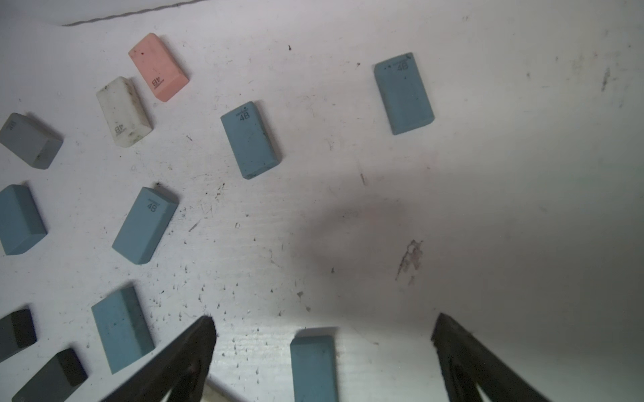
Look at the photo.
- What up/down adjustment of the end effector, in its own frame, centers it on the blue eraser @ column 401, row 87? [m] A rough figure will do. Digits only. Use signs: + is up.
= 0.08
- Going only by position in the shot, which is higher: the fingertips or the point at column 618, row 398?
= the fingertips
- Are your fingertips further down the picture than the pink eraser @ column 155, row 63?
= yes
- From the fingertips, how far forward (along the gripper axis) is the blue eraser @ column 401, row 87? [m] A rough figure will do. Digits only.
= 0.09
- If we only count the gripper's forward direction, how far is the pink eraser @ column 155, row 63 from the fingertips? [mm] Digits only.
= 128
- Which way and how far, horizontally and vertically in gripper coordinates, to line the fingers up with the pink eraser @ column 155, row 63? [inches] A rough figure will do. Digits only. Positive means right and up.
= [-5, 4]
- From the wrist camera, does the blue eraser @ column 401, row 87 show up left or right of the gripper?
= right
